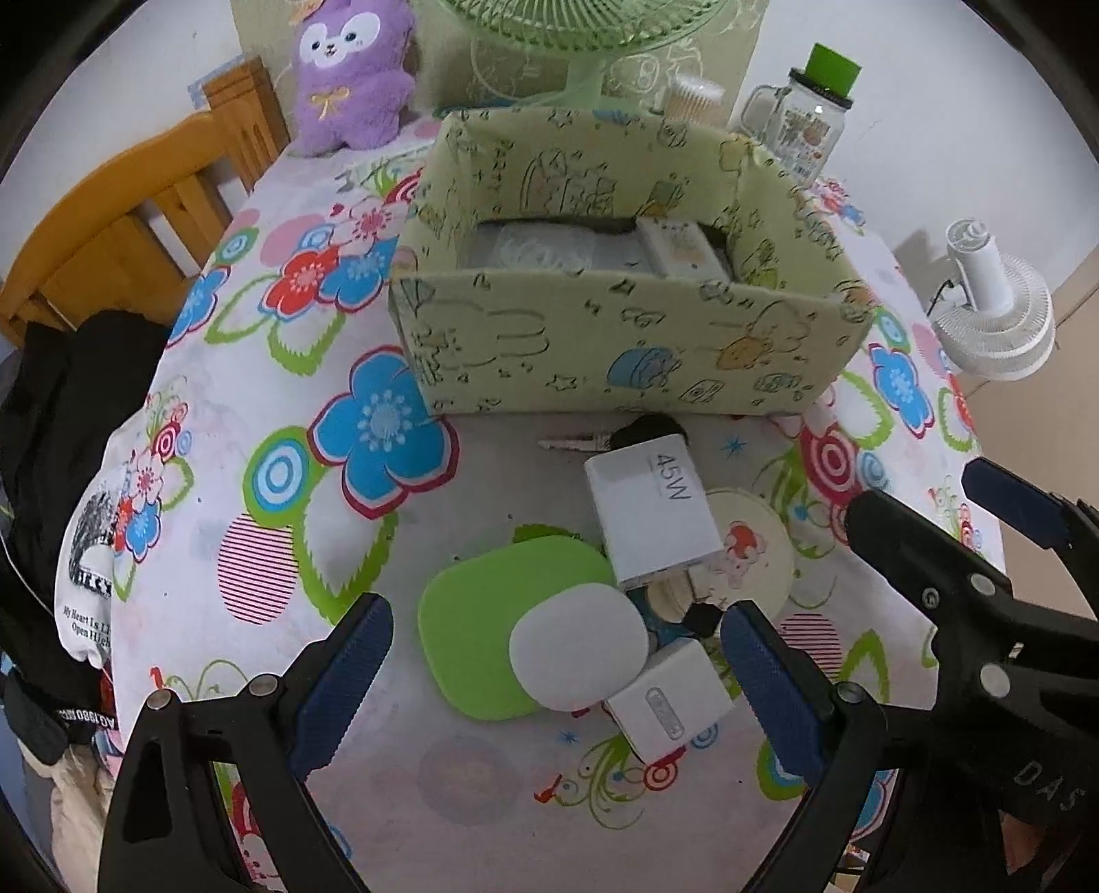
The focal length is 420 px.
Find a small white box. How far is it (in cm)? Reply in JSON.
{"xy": [654, 513], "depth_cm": 16.4}
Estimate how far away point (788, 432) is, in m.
0.220
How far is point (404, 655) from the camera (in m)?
0.169
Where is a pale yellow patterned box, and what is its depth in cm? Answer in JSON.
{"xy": [490, 339], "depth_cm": 14.5}
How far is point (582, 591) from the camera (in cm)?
16.1
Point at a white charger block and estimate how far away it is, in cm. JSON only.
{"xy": [677, 696], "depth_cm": 14.9}
